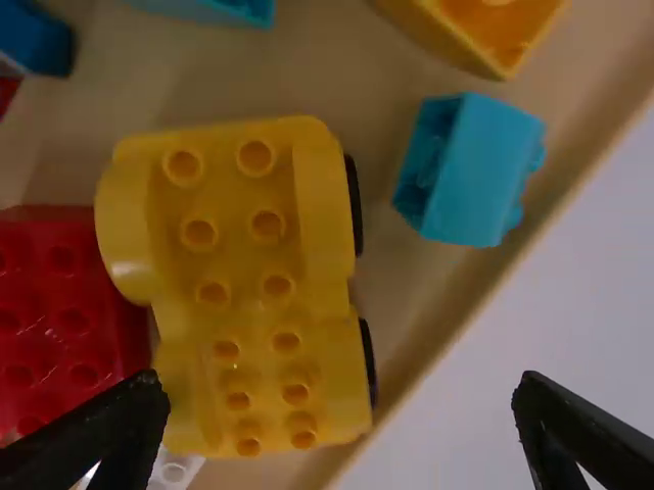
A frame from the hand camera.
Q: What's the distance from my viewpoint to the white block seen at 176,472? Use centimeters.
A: About 13.7cm.
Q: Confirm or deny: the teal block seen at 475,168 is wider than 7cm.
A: No.
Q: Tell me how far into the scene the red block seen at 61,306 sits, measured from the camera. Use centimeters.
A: About 10.2cm.
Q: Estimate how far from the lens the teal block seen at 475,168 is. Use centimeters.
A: About 8.7cm.
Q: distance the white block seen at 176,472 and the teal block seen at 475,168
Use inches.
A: About 5.4in.
